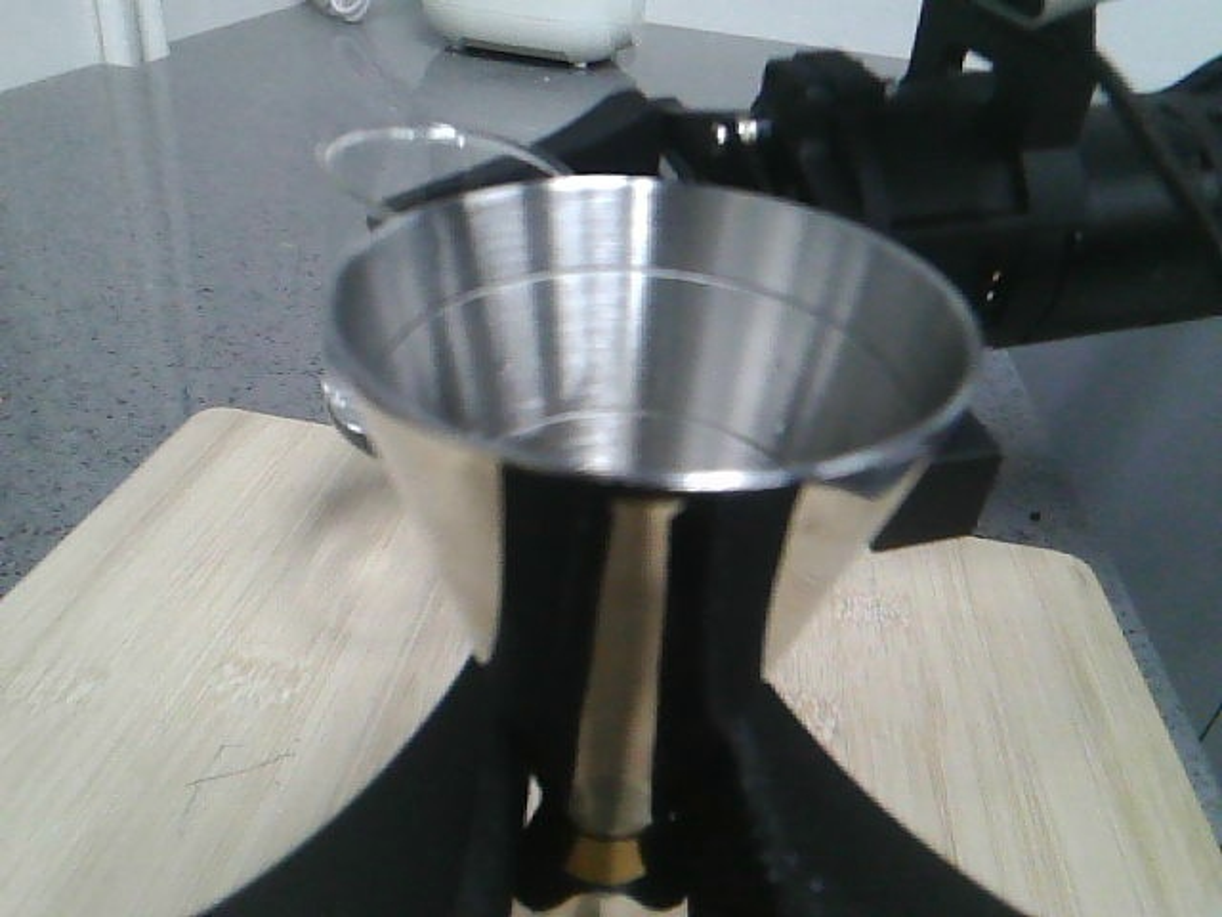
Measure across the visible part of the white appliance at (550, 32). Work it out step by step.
True size ≈ 17.8 cm
Opposite edges: (440, 32), (631, 32)
Size in the image = 631 - 440 = 191 px
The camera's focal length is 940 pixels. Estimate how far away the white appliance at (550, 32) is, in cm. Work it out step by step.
Depth = focal length · true size / size in the image = 940 · 17.8 / 191 = 87.6 cm
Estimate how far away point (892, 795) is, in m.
0.204
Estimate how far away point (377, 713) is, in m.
0.208
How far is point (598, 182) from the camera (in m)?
0.105
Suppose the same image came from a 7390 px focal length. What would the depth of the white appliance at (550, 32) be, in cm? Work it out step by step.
Depth = focal length · true size / size in the image = 7390 · 17.8 / 191 = 688.7 cm
